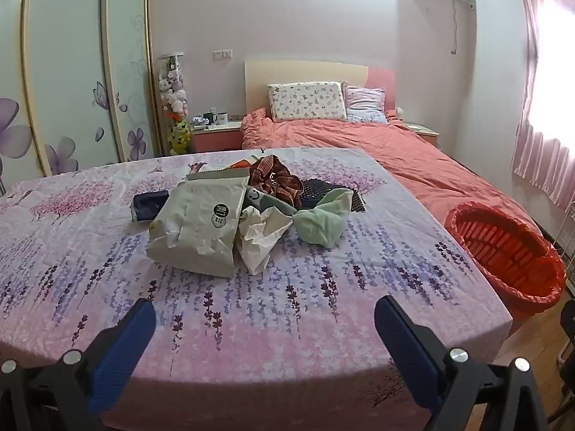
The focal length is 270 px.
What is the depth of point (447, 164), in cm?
135.1
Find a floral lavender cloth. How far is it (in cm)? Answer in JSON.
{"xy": [281, 353], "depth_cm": 20.7}
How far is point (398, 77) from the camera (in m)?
2.154
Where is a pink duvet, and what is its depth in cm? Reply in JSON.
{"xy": [434, 177], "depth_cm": 116.2}
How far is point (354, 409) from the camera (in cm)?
19.7
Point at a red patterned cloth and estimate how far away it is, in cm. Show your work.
Location: (268, 175)
Edges: (251, 165), (302, 190)
Apparent size = √((302 - 251)² + (190 - 165)²) = 57 px
Physical size ≈ 8.4 cm
Depth = focal length · physical size / apparent size = 270 · 8.4 / 57 = 39.8 cm
